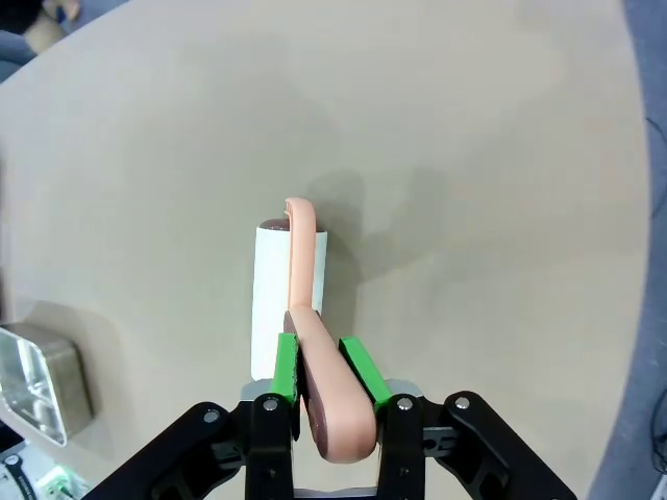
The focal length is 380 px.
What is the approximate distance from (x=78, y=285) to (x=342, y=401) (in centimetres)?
35.7

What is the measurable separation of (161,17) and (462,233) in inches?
12.84

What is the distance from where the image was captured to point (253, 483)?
7.3 cm

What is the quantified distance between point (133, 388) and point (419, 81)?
1.229ft

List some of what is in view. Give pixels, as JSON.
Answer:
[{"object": "lint roller", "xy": [282, 298]}]

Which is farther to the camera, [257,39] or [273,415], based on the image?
[257,39]

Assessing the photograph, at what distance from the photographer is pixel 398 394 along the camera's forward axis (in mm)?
110

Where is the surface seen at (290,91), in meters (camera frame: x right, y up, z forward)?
(-0.032, 0.119, 0.254)

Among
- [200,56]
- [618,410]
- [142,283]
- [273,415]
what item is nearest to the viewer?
[273,415]

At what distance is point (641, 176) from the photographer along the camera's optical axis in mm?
195

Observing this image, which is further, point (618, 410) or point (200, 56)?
point (200, 56)

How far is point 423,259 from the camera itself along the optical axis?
9.59 inches

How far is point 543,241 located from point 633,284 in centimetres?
7.9

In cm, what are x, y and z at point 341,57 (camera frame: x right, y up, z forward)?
(0.5, 14.0, 24.2)

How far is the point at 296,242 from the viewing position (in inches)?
7.23

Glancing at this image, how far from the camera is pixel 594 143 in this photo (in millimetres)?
202

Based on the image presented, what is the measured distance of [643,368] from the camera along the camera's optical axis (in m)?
0.85

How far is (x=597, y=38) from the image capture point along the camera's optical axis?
0.620 ft
